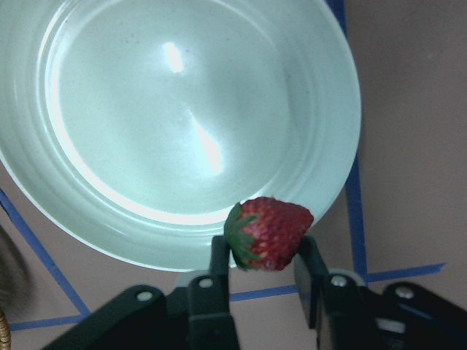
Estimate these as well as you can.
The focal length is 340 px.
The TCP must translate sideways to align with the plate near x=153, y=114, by 5.9 centimeters to the left.
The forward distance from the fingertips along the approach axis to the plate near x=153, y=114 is 3.8 centimeters.
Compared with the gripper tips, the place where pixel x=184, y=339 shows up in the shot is lower.
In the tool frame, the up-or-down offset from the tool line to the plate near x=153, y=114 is 6.4 centimeters up.
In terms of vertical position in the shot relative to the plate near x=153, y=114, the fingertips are further down.
